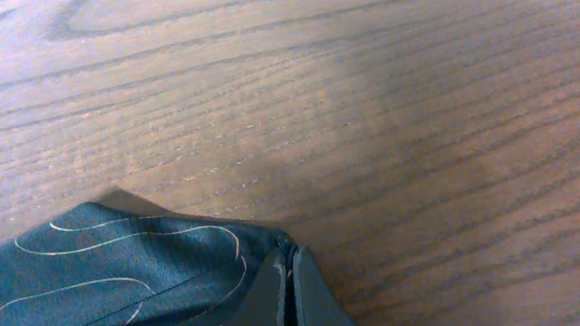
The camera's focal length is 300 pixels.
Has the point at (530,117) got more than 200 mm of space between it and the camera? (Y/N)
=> N.
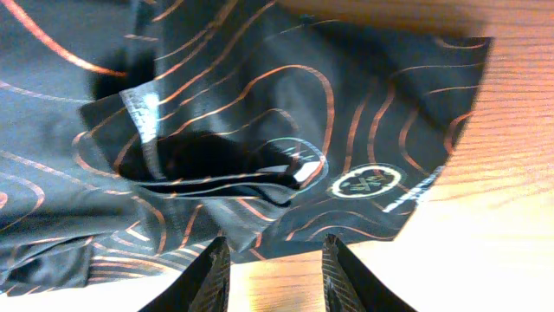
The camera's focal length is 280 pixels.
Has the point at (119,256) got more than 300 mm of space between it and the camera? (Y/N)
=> N.
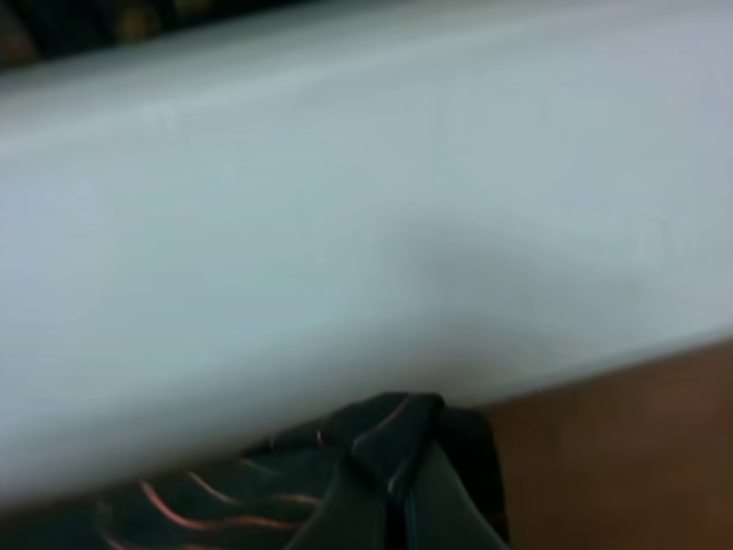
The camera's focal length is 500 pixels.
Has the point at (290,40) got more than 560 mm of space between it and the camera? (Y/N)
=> N.
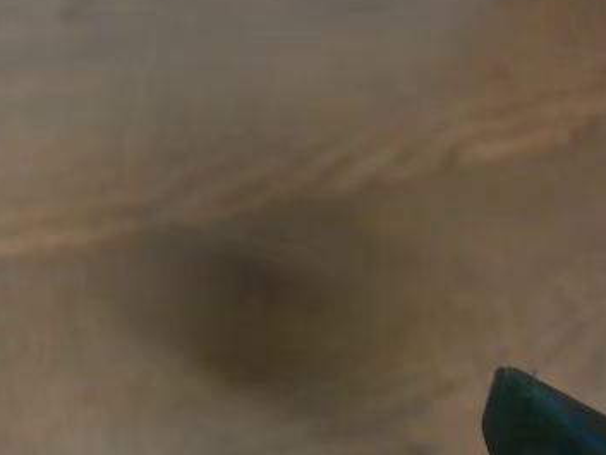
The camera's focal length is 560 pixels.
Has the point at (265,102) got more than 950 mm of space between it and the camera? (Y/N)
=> N.
